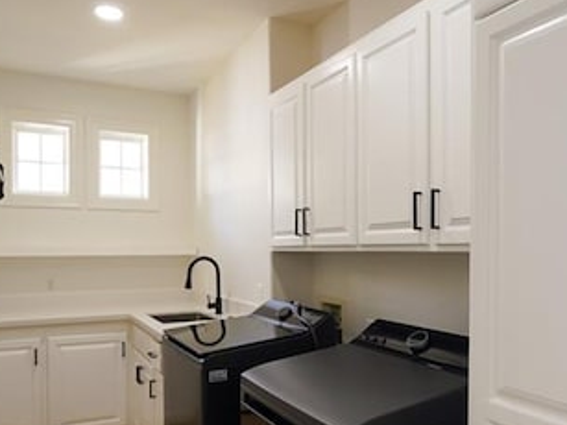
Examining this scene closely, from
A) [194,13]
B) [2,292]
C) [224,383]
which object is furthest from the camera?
[2,292]

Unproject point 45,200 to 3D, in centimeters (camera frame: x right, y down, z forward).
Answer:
(-186, -7, 399)

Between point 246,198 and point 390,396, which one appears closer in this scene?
point 390,396

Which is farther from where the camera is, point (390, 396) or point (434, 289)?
point (434, 289)

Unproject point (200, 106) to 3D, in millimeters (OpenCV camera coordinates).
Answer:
(-676, -849, 4239)

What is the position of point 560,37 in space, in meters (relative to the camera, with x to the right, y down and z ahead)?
(0.55, -0.34, 1.01)

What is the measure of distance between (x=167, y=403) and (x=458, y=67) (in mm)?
1979

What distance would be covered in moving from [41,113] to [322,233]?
9.33 ft

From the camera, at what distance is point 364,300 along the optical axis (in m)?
2.46

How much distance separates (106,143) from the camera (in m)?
4.28

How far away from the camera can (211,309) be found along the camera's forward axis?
368 centimetres

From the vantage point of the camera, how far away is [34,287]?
3.89 meters

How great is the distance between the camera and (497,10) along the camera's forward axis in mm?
1148

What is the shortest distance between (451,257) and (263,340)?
87cm

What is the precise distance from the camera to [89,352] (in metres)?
3.42

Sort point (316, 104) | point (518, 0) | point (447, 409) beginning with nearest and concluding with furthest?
1. point (518, 0)
2. point (447, 409)
3. point (316, 104)

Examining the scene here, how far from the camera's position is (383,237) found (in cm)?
188

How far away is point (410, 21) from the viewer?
1.79 m

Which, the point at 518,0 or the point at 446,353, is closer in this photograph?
the point at 518,0

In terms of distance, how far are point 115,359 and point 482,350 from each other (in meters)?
2.98

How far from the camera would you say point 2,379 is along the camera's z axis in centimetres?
317

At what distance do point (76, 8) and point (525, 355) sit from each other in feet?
9.55

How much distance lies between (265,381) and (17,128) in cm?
331
